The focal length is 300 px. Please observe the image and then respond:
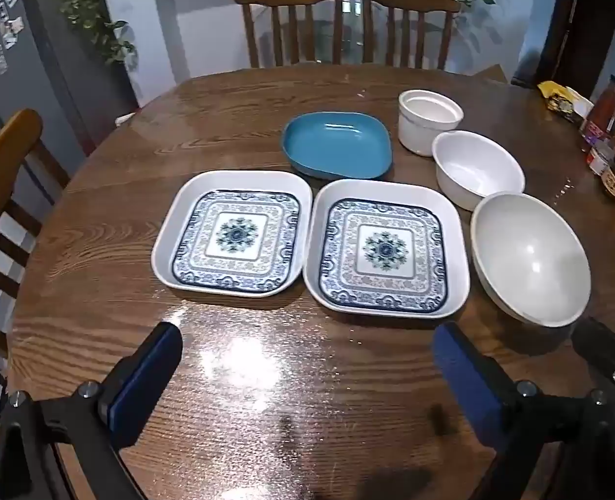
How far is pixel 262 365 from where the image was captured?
22.0 centimetres

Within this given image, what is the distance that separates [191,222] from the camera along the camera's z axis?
298 millimetres

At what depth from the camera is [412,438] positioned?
0.595 ft

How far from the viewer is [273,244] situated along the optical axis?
280 millimetres

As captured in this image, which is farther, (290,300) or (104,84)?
(104,84)

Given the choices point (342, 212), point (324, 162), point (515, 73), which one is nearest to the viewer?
point (342, 212)

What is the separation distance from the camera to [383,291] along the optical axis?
250mm

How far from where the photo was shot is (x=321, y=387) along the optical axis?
0.209 meters

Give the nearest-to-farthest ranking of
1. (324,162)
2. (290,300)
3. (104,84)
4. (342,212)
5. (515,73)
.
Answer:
1. (290,300)
2. (342,212)
3. (324,162)
4. (104,84)
5. (515,73)

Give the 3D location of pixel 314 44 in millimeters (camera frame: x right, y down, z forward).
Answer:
(24, -798, 966)

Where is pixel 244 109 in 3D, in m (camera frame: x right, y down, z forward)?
(-0.100, -0.221, 0.429)

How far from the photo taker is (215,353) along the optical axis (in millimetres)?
225

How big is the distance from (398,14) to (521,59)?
261.9 cm

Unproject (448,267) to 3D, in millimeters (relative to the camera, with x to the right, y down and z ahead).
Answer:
(132, 17, 259)

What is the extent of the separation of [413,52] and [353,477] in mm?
1363

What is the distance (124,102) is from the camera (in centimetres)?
108.0

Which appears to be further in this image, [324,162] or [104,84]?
[104,84]

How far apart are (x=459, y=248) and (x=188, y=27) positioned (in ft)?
4.675

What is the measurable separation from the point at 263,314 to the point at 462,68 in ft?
5.193

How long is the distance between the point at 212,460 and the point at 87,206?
1.153 ft

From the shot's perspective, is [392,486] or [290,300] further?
[290,300]

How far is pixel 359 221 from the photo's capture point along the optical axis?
0.959 ft

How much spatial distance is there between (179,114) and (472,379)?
0.527 m
